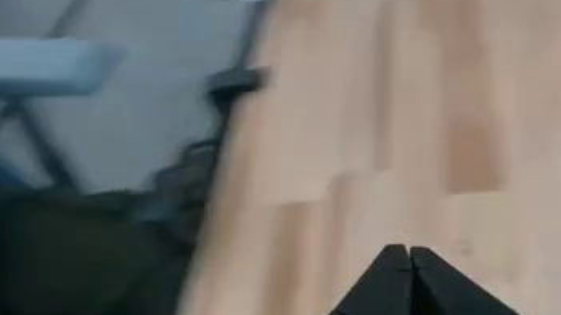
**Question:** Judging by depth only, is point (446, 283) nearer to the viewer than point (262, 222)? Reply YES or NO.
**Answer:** YES

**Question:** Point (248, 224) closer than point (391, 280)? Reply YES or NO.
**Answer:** NO

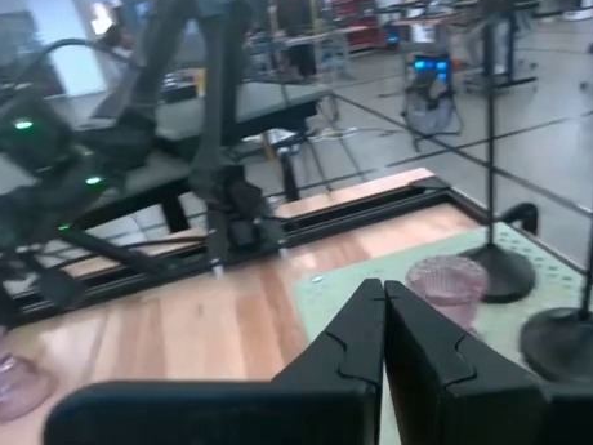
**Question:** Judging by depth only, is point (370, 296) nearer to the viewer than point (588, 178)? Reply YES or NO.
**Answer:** YES

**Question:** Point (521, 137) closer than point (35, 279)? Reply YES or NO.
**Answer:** NO

